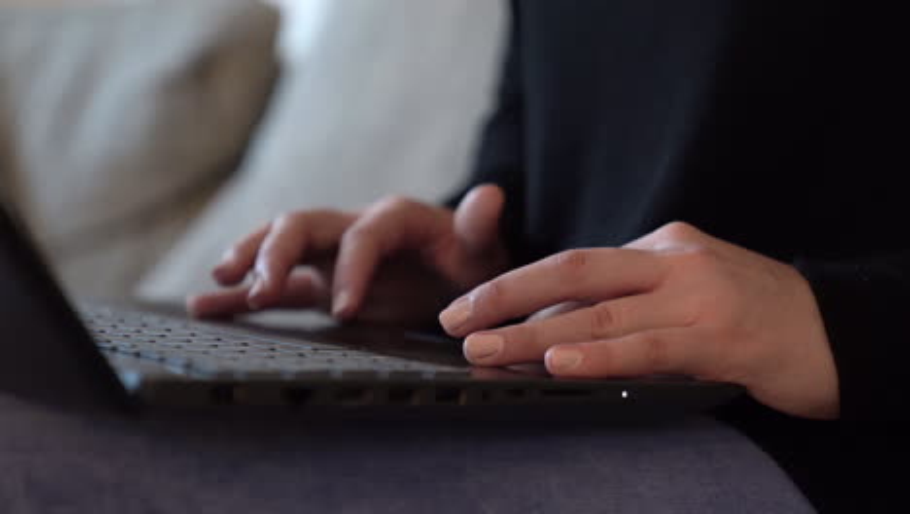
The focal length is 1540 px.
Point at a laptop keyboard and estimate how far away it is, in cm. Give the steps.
Position in the image: (240, 349)
Opposite edges: (84, 322), (461, 372)
Apparent size = √((461 − 84)² + (372 − 322)²) = 380 px
True size ≈ 15.5 cm
Distance = focal length × true size ÷ apparent size = 1540 × 15.5 ÷ 380 = 62.8 cm
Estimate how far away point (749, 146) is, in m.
0.837
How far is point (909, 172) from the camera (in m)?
0.793
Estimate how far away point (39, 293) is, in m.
0.517
